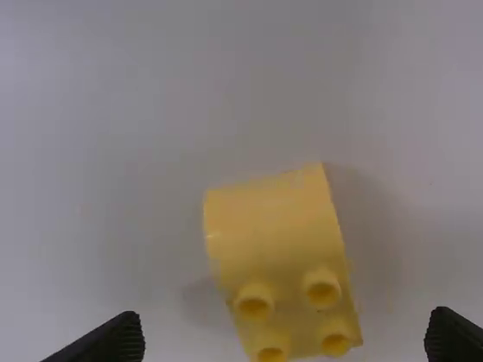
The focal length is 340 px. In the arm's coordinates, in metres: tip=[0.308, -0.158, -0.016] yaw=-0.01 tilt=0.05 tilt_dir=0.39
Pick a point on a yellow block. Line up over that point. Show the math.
Yellow block: at (281, 246)
Spot straight below the gripper: (285, 328)
Gap right in the image ≈ -0.001 m
Gap up in the image ≈ 0.029 m
Image right, in the arm's axes = (cos(yaw), sin(yaw)) = (cos(-0.01), sin(-0.01)) = (1.000, -0.010)
Image up, in the arm's axes = (-sin(yaw), cos(yaw)) = (0.010, 1.000)
Move = gap right * image right + gap up * image up = -0.001 * (1.000, -0.010) + 0.029 * (0.010, 1.000) = (-0.001, 0.029) m
Target = tip + move = (0.308, -0.158) + (-0.001, 0.029) = (0.307, -0.129) m
Distance to move = sqrt((-0.001)^2 + 0.029^2) = 0.029 m
Lined up before moving (within 0.02 m)? 0.029 >= 0.02, so no
